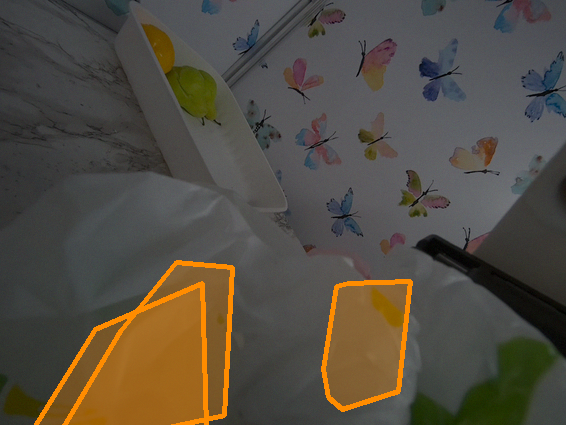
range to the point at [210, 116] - 55.8 centimetres
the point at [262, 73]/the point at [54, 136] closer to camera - the point at [54, 136]
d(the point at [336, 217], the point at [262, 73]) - 47.0 centimetres
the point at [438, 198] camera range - 64.0 centimetres
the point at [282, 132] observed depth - 74.5 centimetres
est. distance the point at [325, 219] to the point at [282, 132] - 28.6 centimetres
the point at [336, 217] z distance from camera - 73.3 centimetres
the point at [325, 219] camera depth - 74.4 centimetres
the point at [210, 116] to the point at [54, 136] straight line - 34.4 centimetres
